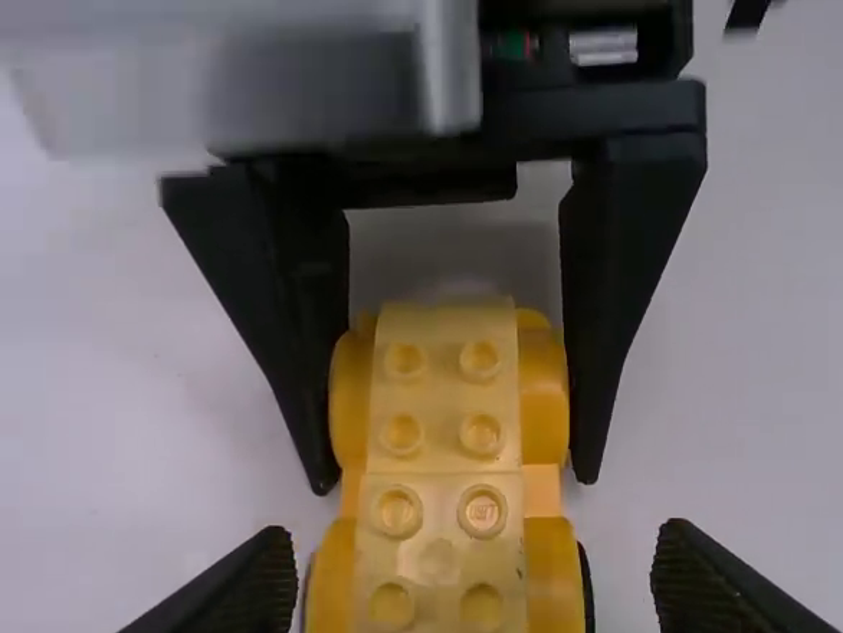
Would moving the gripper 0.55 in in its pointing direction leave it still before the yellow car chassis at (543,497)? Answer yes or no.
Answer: yes
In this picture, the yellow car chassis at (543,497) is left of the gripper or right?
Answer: right
